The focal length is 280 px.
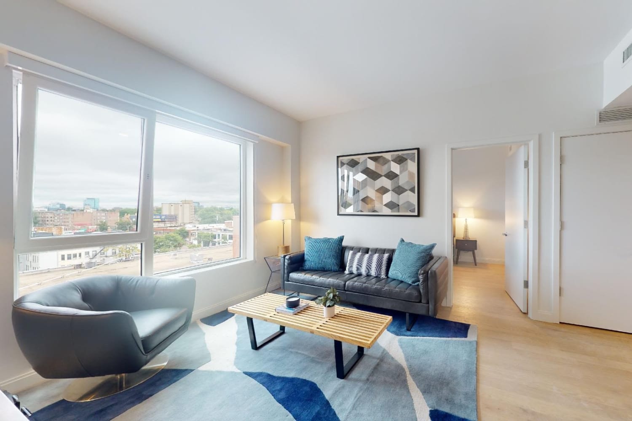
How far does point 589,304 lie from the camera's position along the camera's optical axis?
296cm

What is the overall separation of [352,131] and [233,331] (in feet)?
10.4

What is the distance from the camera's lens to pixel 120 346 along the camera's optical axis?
1766mm

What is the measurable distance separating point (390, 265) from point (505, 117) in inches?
86.8

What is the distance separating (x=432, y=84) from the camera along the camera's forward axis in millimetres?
3459

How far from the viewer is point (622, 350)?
250cm

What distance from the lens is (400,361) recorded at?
91.7 inches

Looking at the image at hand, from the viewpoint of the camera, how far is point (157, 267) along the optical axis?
3.02m

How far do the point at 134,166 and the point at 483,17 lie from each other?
3.31 metres

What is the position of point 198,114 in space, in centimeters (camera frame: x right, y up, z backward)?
(-133, 109, -321)

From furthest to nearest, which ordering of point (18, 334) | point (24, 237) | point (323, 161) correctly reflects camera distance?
point (323, 161) → point (24, 237) → point (18, 334)

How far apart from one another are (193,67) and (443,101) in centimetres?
304

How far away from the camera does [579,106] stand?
2.99 metres

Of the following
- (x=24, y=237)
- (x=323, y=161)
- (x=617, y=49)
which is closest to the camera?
(x=24, y=237)

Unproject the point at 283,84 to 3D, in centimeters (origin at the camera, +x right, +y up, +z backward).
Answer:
(-39, 154, -347)

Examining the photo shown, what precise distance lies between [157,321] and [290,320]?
3.31 ft

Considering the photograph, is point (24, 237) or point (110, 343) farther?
point (24, 237)

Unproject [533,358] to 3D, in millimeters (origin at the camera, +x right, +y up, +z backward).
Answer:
(1809, -1237, -2359)

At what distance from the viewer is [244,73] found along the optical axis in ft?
10.4

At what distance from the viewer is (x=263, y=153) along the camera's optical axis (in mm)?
4289

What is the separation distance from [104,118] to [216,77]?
50.9 inches

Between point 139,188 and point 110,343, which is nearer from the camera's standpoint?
point 110,343

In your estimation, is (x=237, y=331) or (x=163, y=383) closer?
(x=163, y=383)
